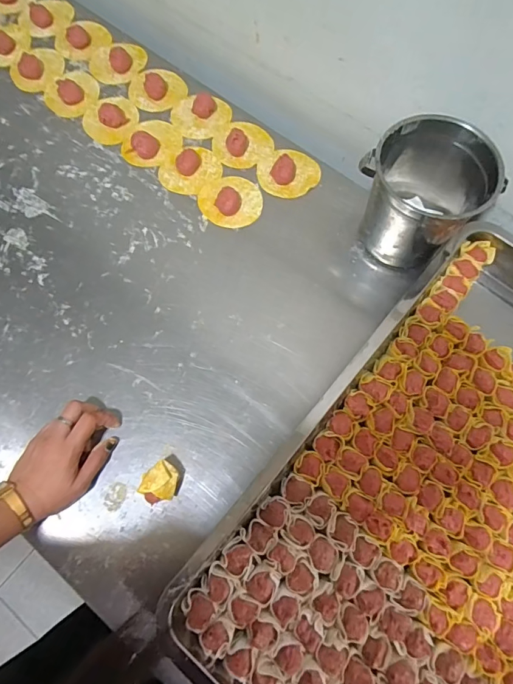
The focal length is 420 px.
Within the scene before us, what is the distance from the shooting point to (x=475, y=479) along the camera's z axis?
1.474 ft

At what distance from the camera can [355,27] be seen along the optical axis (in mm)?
511

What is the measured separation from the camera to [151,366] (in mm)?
515

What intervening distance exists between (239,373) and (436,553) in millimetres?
281

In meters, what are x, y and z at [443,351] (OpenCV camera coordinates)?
(0.216, 0.011, 0.488)

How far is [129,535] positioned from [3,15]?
0.801 meters

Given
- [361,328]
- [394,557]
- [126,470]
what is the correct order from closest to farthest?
1. [394,557]
2. [126,470]
3. [361,328]

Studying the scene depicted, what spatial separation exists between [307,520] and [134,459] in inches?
7.99

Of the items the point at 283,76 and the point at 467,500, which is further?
the point at 283,76

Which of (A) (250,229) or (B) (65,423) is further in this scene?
(A) (250,229)

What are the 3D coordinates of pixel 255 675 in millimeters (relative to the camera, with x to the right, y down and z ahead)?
(-1, 307, 388)

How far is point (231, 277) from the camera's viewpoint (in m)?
0.555

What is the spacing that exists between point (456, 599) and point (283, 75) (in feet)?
2.209

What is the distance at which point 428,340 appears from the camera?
0.493 metres

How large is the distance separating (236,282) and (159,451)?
0.759 ft

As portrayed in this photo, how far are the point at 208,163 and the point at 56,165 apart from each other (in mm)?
214

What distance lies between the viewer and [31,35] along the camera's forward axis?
666 millimetres

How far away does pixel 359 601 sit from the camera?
0.409 meters

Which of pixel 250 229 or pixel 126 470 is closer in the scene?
pixel 126 470

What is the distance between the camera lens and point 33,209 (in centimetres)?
57.3

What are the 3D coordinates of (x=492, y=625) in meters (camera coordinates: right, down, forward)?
(0.224, 0.270, 0.401)

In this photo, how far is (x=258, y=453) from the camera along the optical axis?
483 millimetres

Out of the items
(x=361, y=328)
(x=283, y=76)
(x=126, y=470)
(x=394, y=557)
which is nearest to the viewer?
(x=394, y=557)
